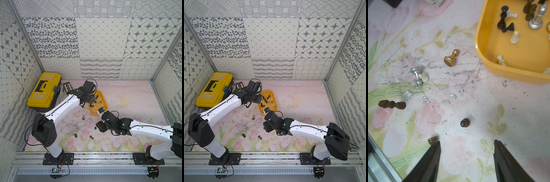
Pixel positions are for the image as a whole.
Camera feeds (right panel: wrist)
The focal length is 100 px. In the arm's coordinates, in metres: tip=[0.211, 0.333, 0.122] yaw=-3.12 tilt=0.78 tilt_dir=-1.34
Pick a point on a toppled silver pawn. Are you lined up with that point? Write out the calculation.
Toppled silver pawn: at (415, 74)
Going straight down, the gripper lands at: (477, 134)
Error right in the picture ≈ -0.139 m
Error up in the picture ≈ 0.120 m
Picture right, in the arm's axes = (cos(yaw), sin(yaw)) = (cos(-3.12), sin(-3.12)) = (-1.000, -0.022)
Picture up, in the arm's axes = (-sin(yaw), cos(yaw)) = (0.022, -1.000)
Move = error right × picture right + error up × picture up = -0.139 × (-1.000, -0.022) + 0.120 × (0.022, -1.000) = (0.142, -0.117) m
Goal = tip + move = (0.211, 0.333) + (0.142, -0.117) = (0.353, 0.216) m
Distance to move = √(0.142² + (-0.117)²) = 0.184 m
Lined up (within 0.02 m)? 0.184 ≥ 0.02, so no
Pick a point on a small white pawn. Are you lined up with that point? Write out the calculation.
Small white pawn: at (423, 77)
Going straight down, the gripper lands at: (477, 134)
Error right in the picture ≈ -0.122 m
Error up in the picture ≈ 0.114 m
Picture right, in the arm's axes = (cos(yaw), sin(yaw)) = (cos(-3.12), sin(-3.12)) = (-1.000, -0.022)
Picture up, in the arm's axes = (-sin(yaw), cos(yaw)) = (0.022, -1.000)
Move = error right × picture right + error up × picture up = -0.122 × (-1.000, -0.022) + 0.114 × (0.022, -1.000) = (0.125, -0.111) m
Goal = tip + move = (0.211, 0.333) + (0.125, -0.111) = (0.336, 0.222) m
Distance to move = √(0.125² + (-0.111)²) = 0.167 m
Lined up (within 0.02 m)? 0.167 ≥ 0.02, so no
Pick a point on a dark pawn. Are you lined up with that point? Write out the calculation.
Dark pawn: at (464, 122)
Going straight down, the gripper lands at: (477, 134)
Error right in the picture ≈ -0.019 m
Error up in the picture ≈ 0.019 m
Picture right, in the arm's axes = (cos(yaw), sin(yaw)) = (cos(-3.12), sin(-3.12)) = (-1.000, -0.022)
Picture up, in the arm's axes = (-sin(yaw), cos(yaw)) = (0.022, -1.000)
Move = error right × picture right + error up × picture up = -0.019 × (-1.000, -0.022) + 0.019 × (0.022, -1.000) = (0.019, -0.019) m
Goal = tip + move = (0.211, 0.333) + (0.019, -0.019) = (0.230, 0.314) m
Distance to move = √(0.019² + (-0.019)²) = 0.027 m
Lined up (within 0.02 m)? 0.027 ≥ 0.02, so no
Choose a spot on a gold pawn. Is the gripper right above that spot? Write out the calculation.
Gold pawn: at (451, 58)
Going straight down, the gripper lands at: (477, 134)
Error right in the picture ≈ -0.051 m
Error up in the picture ≈ 0.148 m
Picture right, in the arm's axes = (cos(yaw), sin(yaw)) = (cos(-3.12), sin(-3.12)) = (-1.000, -0.022)
Picture up, in the arm's axes = (-sin(yaw), cos(yaw)) = (0.022, -1.000)
Move = error right × picture right + error up × picture up = -0.051 × (-1.000, -0.022) + 0.148 × (0.022, -1.000) = (0.054, -0.147) m
Goal = tip + move = (0.211, 0.333) + (0.054, -0.147) = (0.265, 0.186) m
Distance to move = √(0.054² + (-0.147)²) = 0.157 m
Lined up (within 0.02 m)? 0.157 ≥ 0.02, so no
